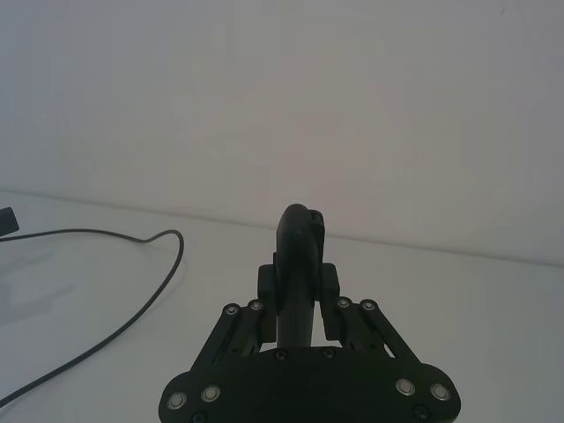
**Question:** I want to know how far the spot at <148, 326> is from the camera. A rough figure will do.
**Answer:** 14 in

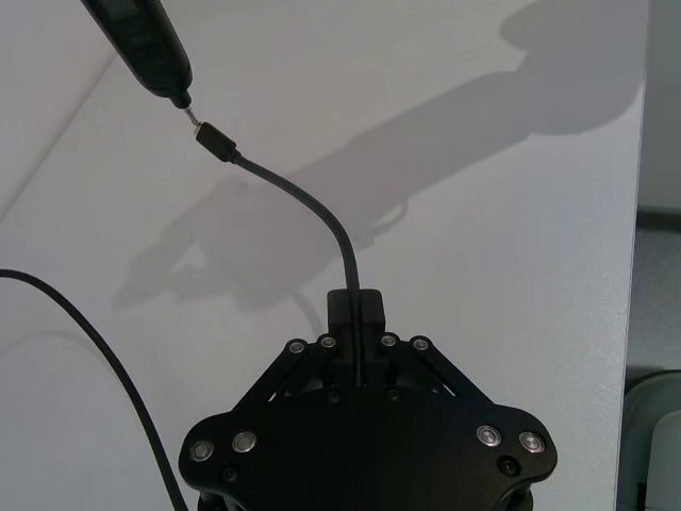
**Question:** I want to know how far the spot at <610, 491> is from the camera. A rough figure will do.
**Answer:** 7 in

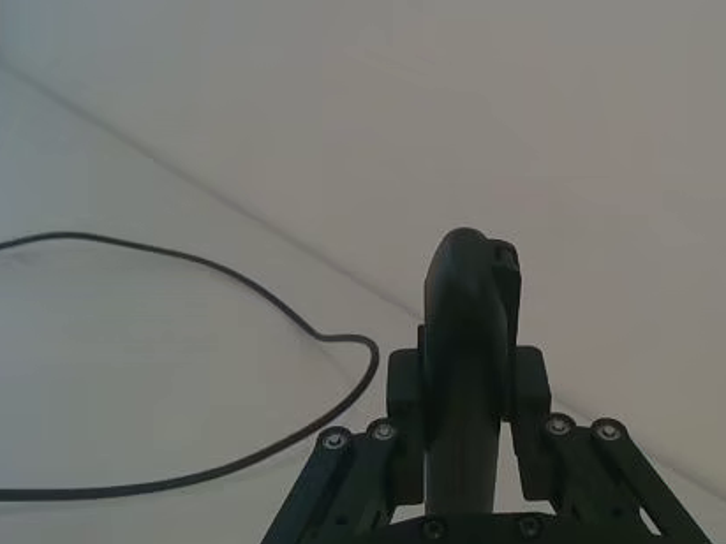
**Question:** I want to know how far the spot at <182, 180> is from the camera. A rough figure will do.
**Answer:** 28 in

